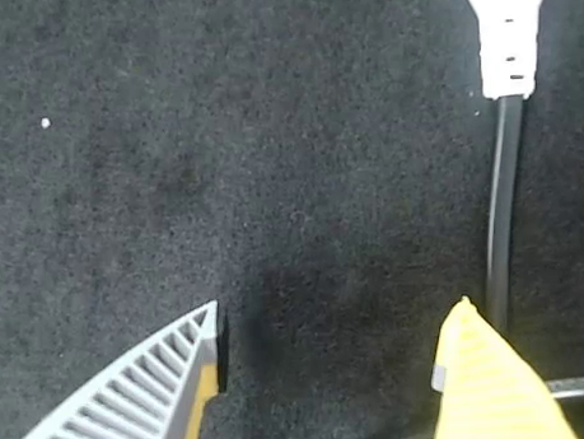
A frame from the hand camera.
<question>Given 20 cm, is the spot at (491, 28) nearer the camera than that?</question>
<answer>yes</answer>
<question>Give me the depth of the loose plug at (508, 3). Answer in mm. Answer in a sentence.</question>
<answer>The loose plug at (508, 3) sits 122 mm from the camera.</answer>
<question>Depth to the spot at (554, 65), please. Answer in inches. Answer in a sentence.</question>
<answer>The spot at (554, 65) lies at roughly 4.9 in from the camera.</answer>
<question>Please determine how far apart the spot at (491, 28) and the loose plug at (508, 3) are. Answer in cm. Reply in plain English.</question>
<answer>Straight-line distance, the spot at (491, 28) to the loose plug at (508, 3): 0.6 cm.</answer>
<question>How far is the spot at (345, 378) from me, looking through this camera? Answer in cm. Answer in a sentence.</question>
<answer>Relative to the camera, the spot at (345, 378) sits at a depth of 13.1 cm.</answer>
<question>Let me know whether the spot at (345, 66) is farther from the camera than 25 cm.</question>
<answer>no</answer>
